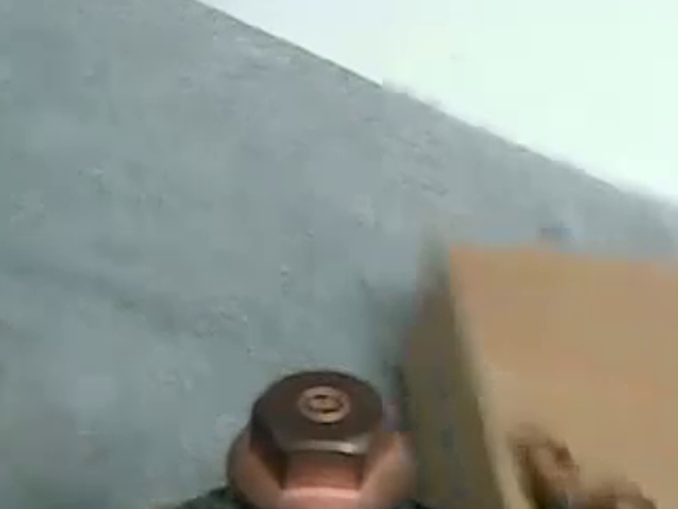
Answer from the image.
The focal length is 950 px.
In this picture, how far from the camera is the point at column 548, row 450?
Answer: The camera is 27 cm from the point at column 548, row 450.
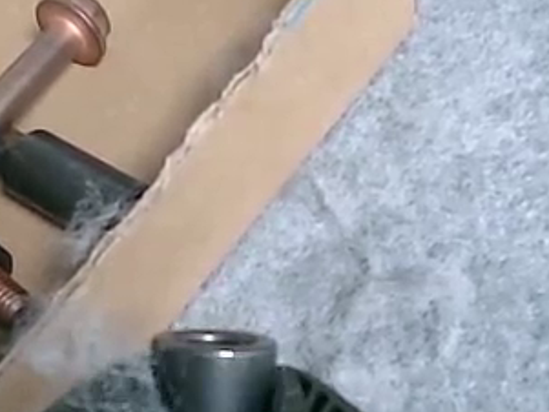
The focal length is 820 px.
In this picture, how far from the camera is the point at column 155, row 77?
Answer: The camera is 22 cm from the point at column 155, row 77.
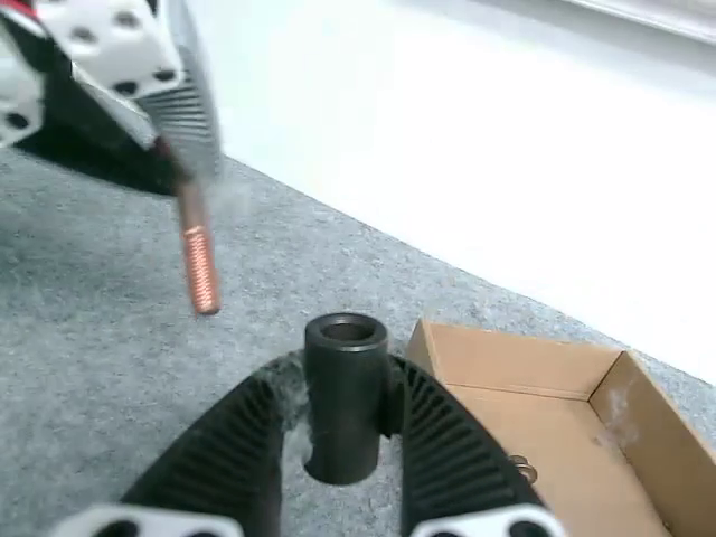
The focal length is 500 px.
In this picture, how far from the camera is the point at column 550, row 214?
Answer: The camera is 45 cm from the point at column 550, row 214.
